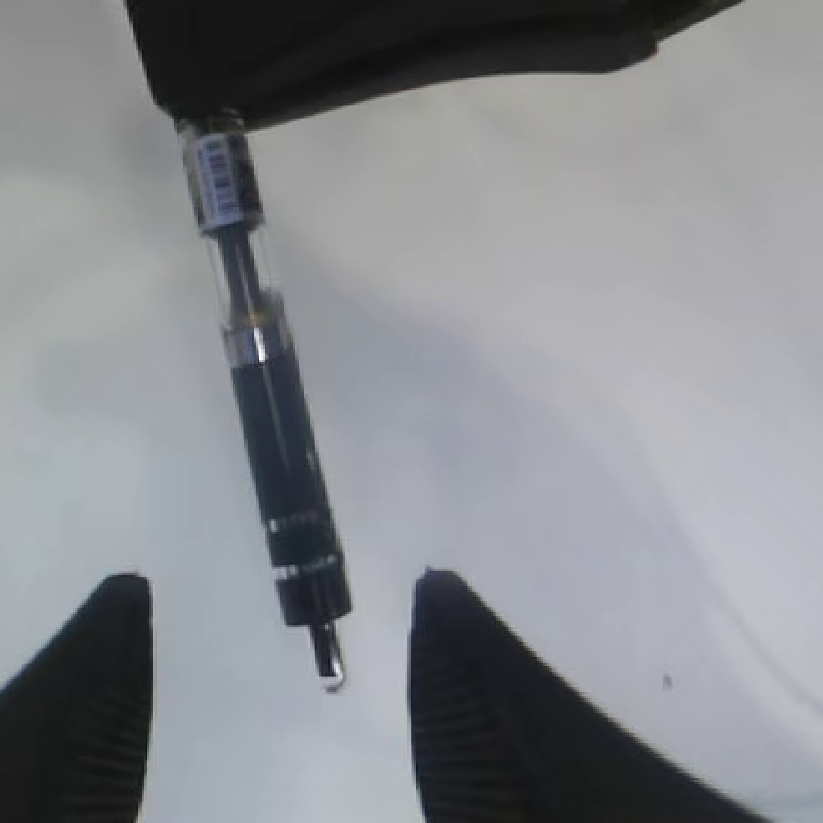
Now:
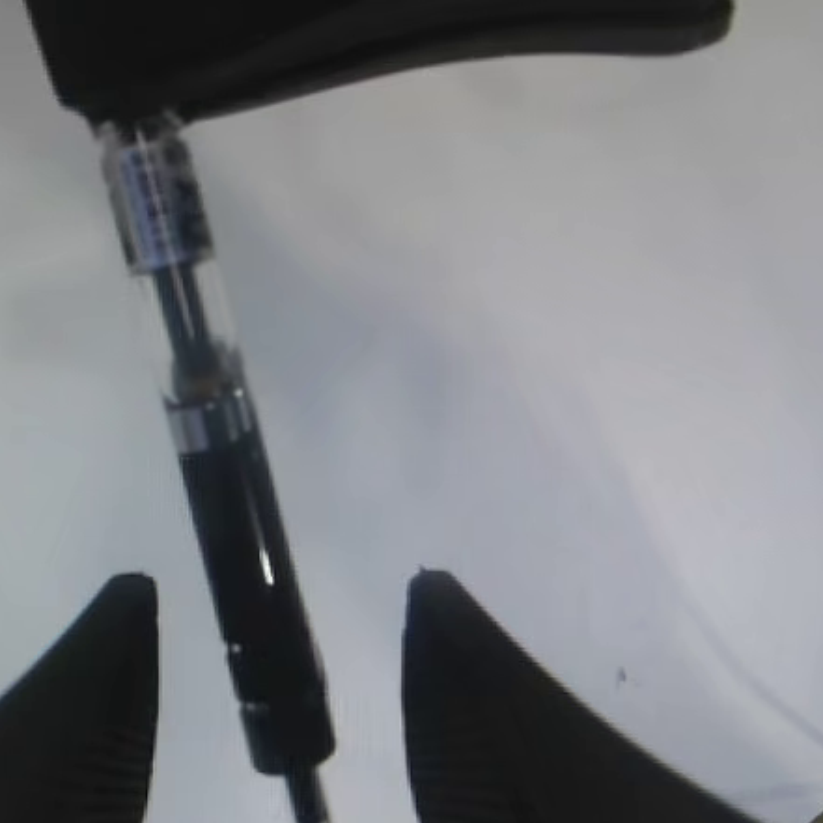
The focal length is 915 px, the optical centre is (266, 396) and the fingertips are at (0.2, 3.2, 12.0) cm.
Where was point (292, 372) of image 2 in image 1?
[337, 389]
